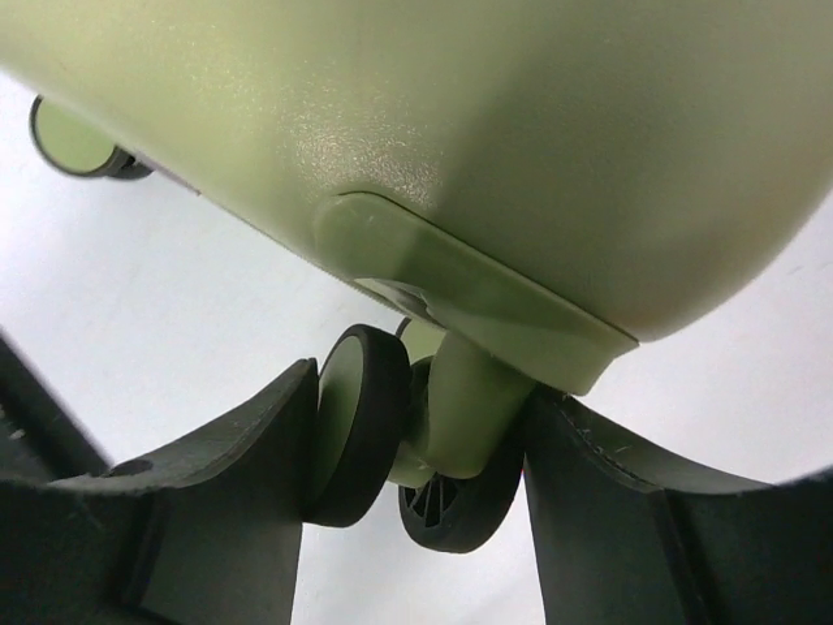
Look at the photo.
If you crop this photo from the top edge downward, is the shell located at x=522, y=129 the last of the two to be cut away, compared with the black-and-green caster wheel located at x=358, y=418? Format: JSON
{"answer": "no"}
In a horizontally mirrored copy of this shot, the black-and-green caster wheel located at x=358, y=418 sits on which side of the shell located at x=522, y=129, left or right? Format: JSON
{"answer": "right"}
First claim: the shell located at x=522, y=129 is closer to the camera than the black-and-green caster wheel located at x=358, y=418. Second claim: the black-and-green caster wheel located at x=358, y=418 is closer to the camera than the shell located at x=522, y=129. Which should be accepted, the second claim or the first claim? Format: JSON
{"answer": "the first claim"}
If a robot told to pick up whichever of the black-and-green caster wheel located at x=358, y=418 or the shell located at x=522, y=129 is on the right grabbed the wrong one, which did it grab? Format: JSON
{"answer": "the black-and-green caster wheel"}
